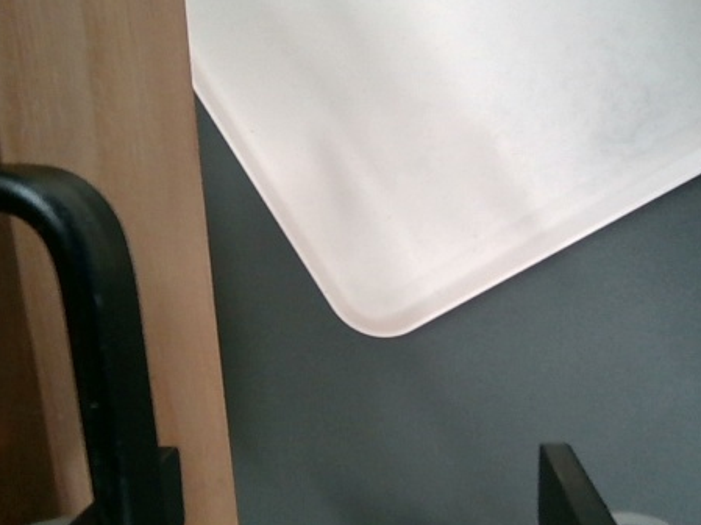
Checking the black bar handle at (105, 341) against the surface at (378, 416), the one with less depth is the black bar handle at (105, 341).
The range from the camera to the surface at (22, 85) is fourteen centimetres.
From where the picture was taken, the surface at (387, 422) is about thirty-eight centimetres away.
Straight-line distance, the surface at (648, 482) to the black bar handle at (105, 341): thirty-four centimetres.
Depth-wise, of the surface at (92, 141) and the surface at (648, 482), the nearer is the surface at (92, 141).
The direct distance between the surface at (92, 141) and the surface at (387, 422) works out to twenty-seven centimetres.
